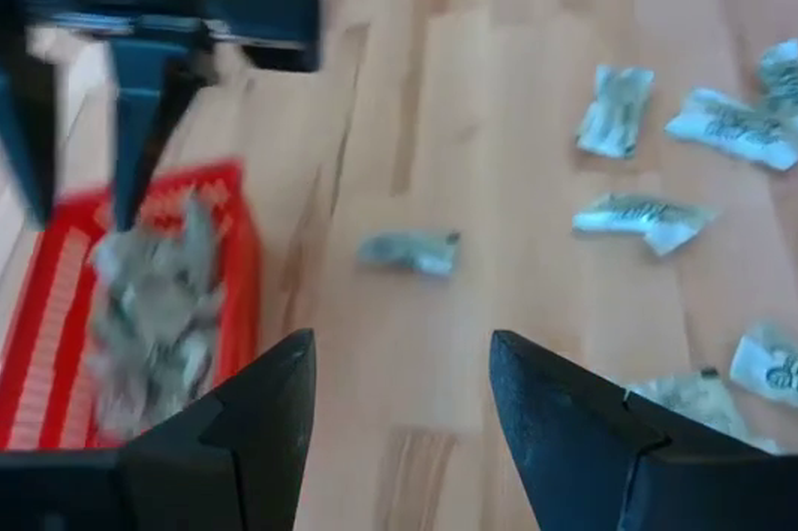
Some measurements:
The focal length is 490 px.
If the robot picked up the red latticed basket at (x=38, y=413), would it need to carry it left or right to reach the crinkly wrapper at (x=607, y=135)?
right
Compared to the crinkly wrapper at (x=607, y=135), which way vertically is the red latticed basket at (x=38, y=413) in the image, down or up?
down
